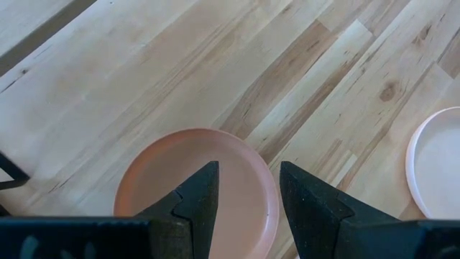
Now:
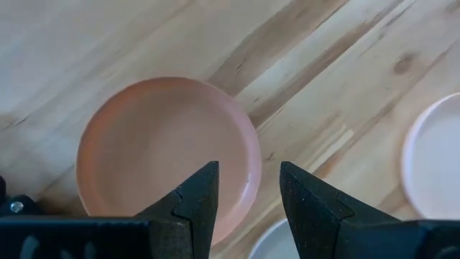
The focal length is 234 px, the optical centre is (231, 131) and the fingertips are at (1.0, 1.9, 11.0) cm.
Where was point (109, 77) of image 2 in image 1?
[136, 136]
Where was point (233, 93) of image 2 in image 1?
[243, 136]
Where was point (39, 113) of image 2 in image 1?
[78, 174]
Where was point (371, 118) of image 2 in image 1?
[370, 141]
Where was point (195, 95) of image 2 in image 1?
[209, 141]
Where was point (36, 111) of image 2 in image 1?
[75, 173]
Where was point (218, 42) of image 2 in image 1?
[224, 95]
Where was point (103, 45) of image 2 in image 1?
[129, 110]
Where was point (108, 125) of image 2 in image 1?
[139, 177]
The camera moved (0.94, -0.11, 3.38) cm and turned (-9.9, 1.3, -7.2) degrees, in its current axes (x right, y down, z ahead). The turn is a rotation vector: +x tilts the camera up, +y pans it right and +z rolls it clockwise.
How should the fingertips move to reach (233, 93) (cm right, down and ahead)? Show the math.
Same point in image 1: (243, 136)
Lens distortion: small
Without the rotation = (243, 136) rotated by (9.9, -1.3, 7.2) degrees = (240, 97)
Shift in x = 240 - 233 = 7 px, too small to triangulate
Depth ≈ 26.7 cm
Right of the camera = (x - centre x) * depth / focal length = (233 - 231) * 26.7 / 234 = 0.2 cm
Down from the camera = (y - centre y) * depth / focal length = (93 - 131) * 26.7 / 234 = -4.3 cm
From the fingertips = (right, down, depth) - fingertips = (0.2, -4.3, 26.7) - (1.0, 1.9, 11.0) = (-0.8, -6.2, 15.7) cm
Between the fingers? no
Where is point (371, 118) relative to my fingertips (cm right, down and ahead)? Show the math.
Same point in image 1: (370, 141)
Lens distortion: small
Without the rotation = (370, 141) rotated by (9.9, -1.3, 7.2) degrees = (363, 118)
Shift in x = 363 - 371 = -8 px, too small to triangulate
Depth ≈ 29.7 cm
Right of the camera = (x - centre x) * depth / focal length = (371 - 231) * 29.7 / 234 = 17.8 cm
Down from the camera = (y - centre y) * depth / focal length = (118 - 131) * 29.7 / 234 = -1.6 cm
From the fingertips = (right, down, depth) - fingertips = (17.8, -1.6, 29.7) - (1.0, 1.9, 11.0) = (16.8, -3.5, 18.7) cm
Between the fingers? no
